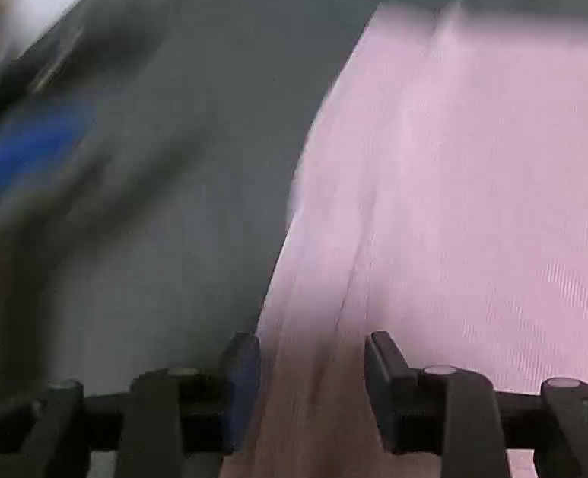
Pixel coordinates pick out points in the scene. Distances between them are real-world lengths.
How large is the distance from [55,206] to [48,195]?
0.02 metres

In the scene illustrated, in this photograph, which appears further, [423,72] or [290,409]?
[423,72]

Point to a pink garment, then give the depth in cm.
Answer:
[569,204], 21.4 cm

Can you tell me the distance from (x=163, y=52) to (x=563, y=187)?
0.28 m

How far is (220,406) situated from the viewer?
9.7cm

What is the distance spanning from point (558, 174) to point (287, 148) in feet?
0.44

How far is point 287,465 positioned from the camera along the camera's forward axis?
20.0cm

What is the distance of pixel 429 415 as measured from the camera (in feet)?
0.32

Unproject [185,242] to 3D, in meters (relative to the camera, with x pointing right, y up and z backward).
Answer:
(-0.054, -0.002, -0.278)

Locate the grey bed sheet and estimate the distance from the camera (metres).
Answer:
(227, 6), 0.388 metres

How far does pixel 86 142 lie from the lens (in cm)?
35.2

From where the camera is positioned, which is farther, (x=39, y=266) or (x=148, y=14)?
(x=148, y=14)

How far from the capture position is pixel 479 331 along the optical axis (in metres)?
0.20

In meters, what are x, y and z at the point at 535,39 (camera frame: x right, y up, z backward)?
(0.128, 0.105, -0.269)

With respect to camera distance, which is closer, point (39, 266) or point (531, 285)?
point (531, 285)

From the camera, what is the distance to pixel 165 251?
279 mm

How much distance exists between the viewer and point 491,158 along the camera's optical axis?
239 millimetres

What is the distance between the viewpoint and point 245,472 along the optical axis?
20.4cm

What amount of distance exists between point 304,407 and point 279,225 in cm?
8.9
